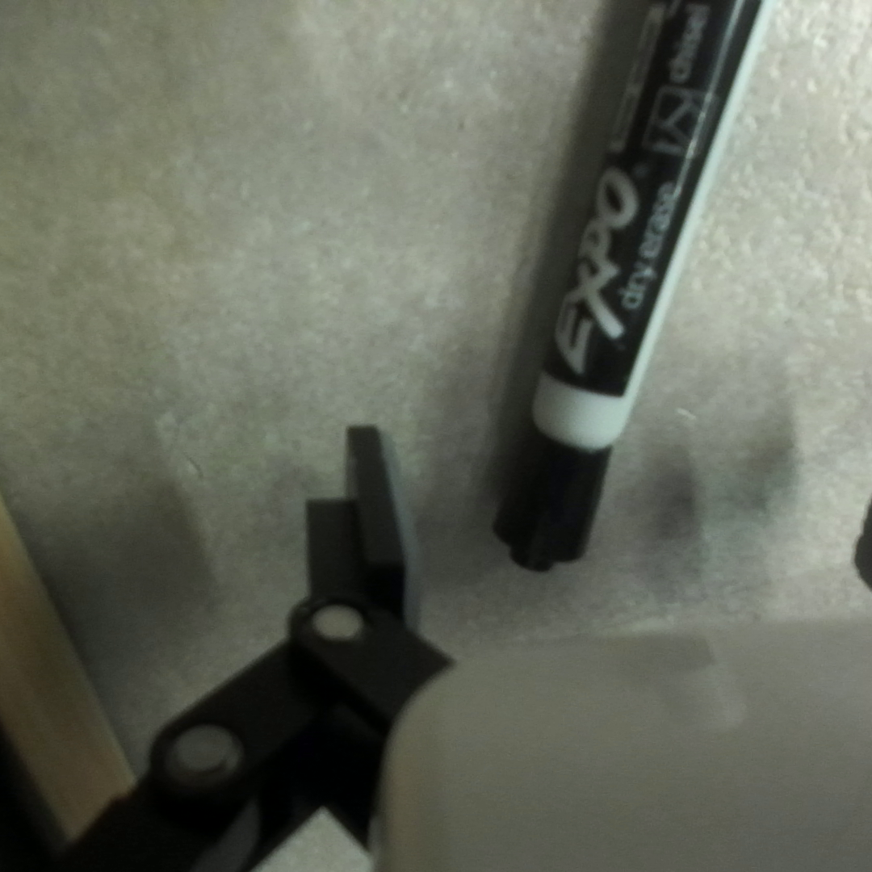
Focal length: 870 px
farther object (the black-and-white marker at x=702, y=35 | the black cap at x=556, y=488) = the black cap
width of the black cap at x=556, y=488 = 1.6 centimeters
